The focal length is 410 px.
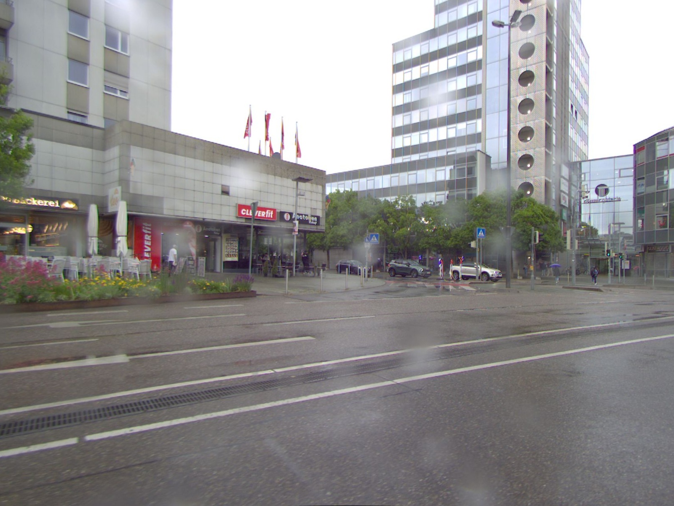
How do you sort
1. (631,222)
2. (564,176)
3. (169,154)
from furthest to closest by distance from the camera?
1. (564,176)
2. (631,222)
3. (169,154)

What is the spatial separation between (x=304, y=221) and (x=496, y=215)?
26.0 metres

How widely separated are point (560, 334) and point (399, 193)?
2092 inches

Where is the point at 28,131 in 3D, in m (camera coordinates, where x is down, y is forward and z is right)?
(-4.99, 18.22, -13.19)

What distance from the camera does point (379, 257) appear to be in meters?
71.2

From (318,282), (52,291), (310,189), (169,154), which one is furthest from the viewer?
(310,189)

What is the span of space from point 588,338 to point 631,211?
63.2 metres

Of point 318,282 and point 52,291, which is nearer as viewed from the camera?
point 52,291

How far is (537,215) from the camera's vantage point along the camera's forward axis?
45.4 metres

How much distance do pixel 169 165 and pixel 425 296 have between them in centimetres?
1656

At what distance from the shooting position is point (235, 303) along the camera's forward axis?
11.5 meters

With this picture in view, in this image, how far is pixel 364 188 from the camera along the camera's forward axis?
26650 millimetres

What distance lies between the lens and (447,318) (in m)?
9.61

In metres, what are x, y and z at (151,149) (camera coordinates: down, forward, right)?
(-5.39, 22.78, -10.05)

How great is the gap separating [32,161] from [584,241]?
6346cm

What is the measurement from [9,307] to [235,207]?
689 inches

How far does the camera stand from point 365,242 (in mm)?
26869

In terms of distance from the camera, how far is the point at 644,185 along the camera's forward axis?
48253mm

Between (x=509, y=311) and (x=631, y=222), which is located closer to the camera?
(x=509, y=311)

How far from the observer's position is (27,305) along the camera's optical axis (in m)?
9.92

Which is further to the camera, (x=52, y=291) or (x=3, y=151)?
(x=3, y=151)

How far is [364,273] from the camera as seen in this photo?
26810 mm

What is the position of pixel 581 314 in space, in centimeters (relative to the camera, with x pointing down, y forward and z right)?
(152, 1049, 631)
